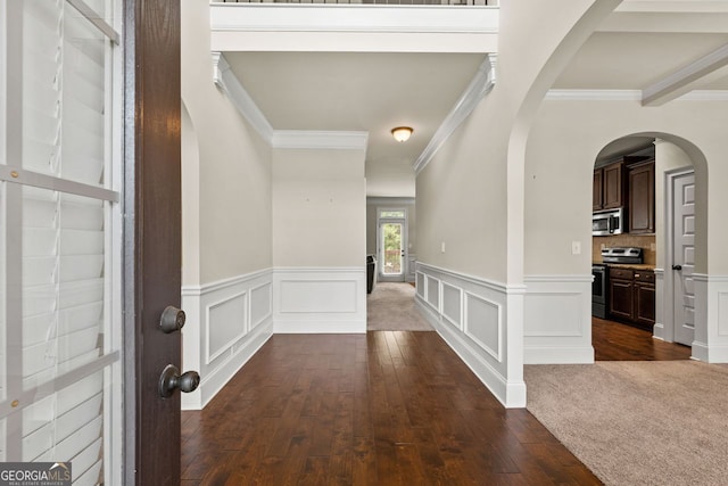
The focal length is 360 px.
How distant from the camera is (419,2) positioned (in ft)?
12.4

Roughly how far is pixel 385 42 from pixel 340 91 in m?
0.77

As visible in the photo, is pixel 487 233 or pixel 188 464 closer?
pixel 188 464

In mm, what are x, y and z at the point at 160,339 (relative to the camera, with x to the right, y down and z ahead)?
(-412, 196, 727)

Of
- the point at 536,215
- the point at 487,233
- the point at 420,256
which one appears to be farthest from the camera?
the point at 420,256

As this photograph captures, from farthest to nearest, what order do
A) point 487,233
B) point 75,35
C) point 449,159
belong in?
point 449,159 → point 487,233 → point 75,35

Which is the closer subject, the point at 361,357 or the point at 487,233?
the point at 487,233

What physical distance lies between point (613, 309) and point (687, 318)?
129 centimetres

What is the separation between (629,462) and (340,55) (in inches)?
126

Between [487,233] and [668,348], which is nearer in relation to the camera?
[487,233]

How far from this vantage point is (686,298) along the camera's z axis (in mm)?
4020

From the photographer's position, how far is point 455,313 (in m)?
3.89

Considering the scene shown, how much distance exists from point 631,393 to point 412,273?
29.0ft

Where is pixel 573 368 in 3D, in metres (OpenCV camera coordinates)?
(1.96, 1.17, 3.34)

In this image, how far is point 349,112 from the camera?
3.88 m

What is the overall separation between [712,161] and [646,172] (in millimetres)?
1523

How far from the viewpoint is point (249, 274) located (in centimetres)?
357

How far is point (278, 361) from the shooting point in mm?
3510

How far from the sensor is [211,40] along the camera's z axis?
8.89 feet

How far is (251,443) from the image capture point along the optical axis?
82.2 inches

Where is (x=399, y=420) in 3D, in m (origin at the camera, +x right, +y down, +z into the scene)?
(0.23, 1.15, 2.33)

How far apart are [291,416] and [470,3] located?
11.3ft

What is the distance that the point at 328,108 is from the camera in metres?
3.79
